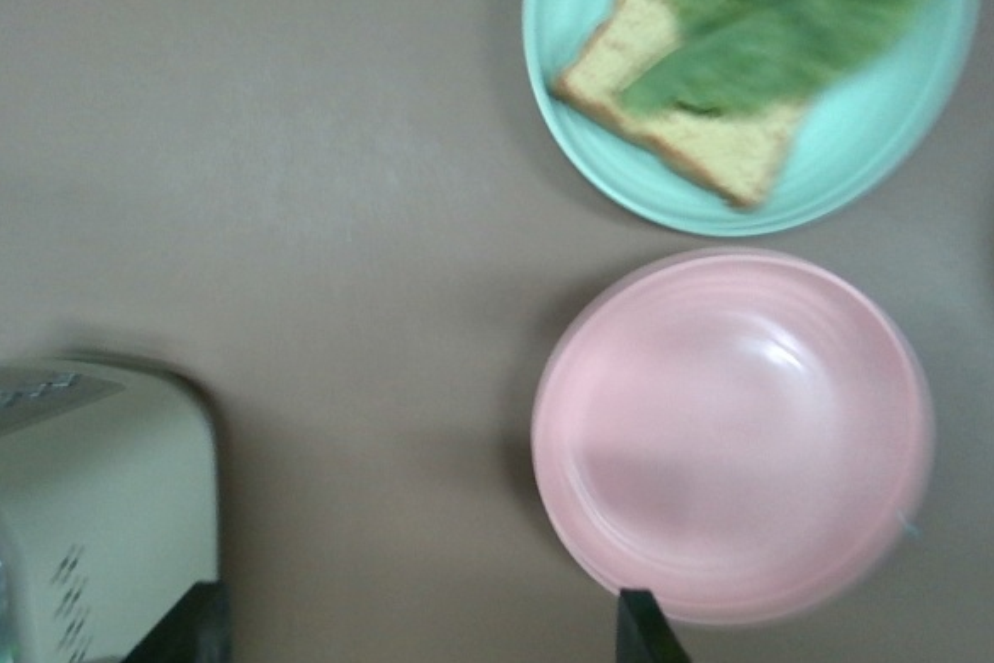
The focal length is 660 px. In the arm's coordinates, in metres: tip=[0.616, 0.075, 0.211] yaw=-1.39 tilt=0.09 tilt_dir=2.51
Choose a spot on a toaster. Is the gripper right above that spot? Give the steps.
Toaster: pixel (53, 521)
Spot straight below the gripper: (473, 426)
Gap right in the picture: about -0.149 m
Gap up in the picture: about -0.002 m
Picture right, in the arm's axes = (cos(yaw), sin(yaw)) = (cos(-1.39), sin(-1.39)) = (0.180, -0.984)
Picture up, in the arm's axes = (-sin(yaw), cos(yaw)) = (0.984, 0.180)
Move = gap right * picture right + gap up * picture up = -0.149 * (0.180, -0.984) + (-0.002) * (0.984, 0.180) = (-0.029, 0.146) m
Target = tip + move = (0.616, 0.075) + (-0.029, 0.146) = (0.587, 0.221) m
Length of the move = sqrt((-0.029)^2 + 0.146^2) = 0.149 m
Lined up (within 0.02 m)? 0.149 >= 0.02, so no
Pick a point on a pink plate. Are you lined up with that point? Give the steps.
Pink plate: pixel (733, 436)
Spot straight below the gripper: (473, 426)
Gap right in the picture: about 0.144 m
Gap up in the picture: about -0.005 m
Picture right, in the arm's axes = (cos(yaw), sin(yaw)) = (cos(-1.39), sin(-1.39)) = (0.180, -0.984)
Picture up, in the arm's axes = (-sin(yaw), cos(yaw)) = (0.984, 0.180)
Move = gap right * picture right + gap up * picture up = 0.144 * (0.180, -0.984) + (-0.005) * (0.984, 0.180) = (0.021, -0.143) m
Target = tip + move = (0.616, 0.075) + (0.021, -0.143) = (0.637, -0.068) m
Length of the move = sqrt(0.021^2 + (-0.143)^2) = 0.145 m
Lined up (within 0.02 m)? 0.145 >= 0.02, so no
